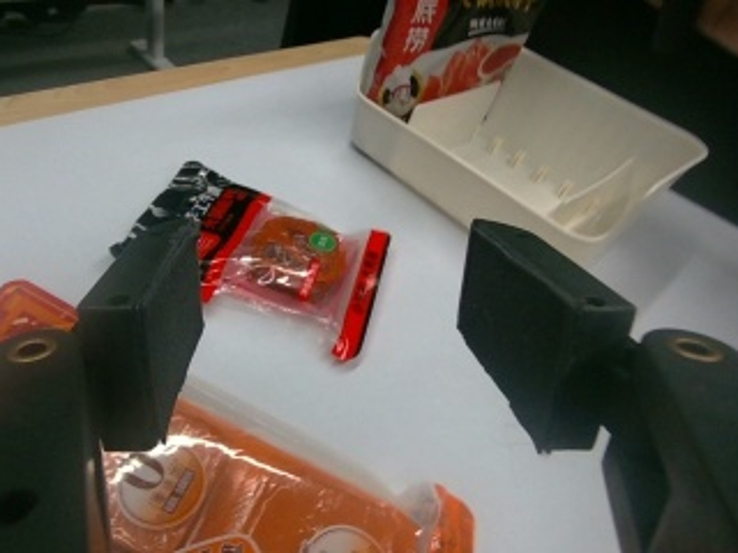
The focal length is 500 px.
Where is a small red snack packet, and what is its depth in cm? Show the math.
Position in the image: (303, 270)
Opposite edges: (152, 205), (373, 300)
Apparent size = sqrt((373 - 152)^2 + (300 - 205)^2) = 241 px
Real size: about 15.4 cm
Distance from the camera = focal length * real size / apparent size = 500 * 15.4 / 241 = 32.0 cm
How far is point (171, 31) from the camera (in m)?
2.064
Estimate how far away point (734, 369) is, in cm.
6.7
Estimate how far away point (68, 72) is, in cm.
169.3
